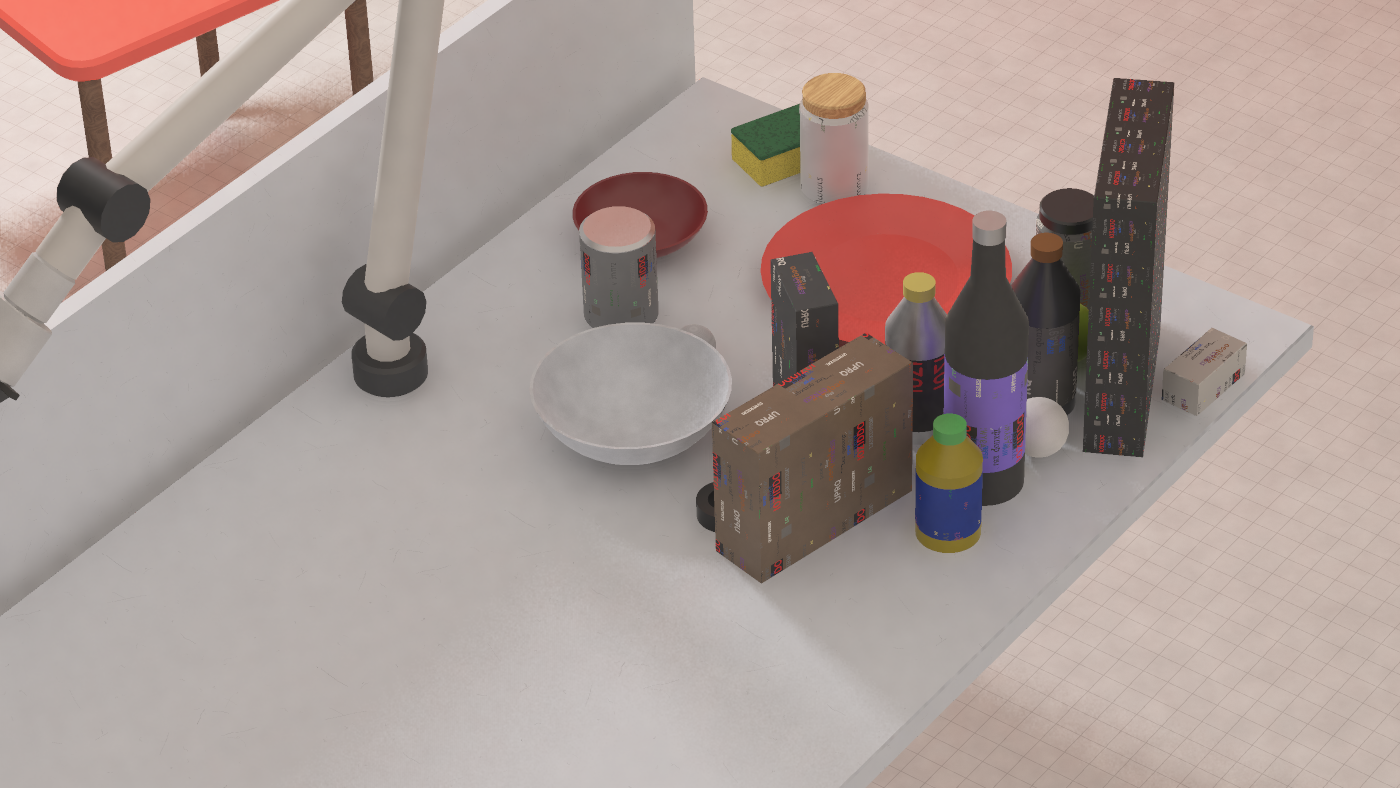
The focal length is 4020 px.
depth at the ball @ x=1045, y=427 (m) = 3.8
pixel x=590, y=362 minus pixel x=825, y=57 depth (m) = -1.7
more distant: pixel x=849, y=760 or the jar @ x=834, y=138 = jar @ x=834, y=138
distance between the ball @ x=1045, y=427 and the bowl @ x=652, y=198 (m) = 0.6
